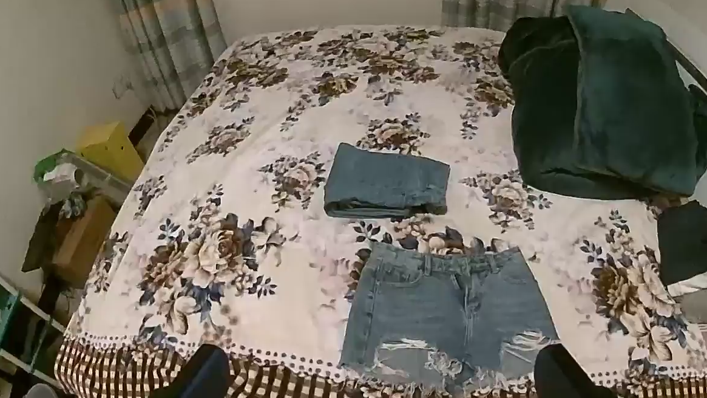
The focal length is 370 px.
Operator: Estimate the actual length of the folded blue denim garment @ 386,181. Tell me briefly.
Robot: Maybe 33.2 cm.
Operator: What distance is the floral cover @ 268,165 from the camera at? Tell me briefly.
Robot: About 112.8 cm from the camera.
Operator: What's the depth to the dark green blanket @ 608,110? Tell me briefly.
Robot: Roughly 88.1 cm.
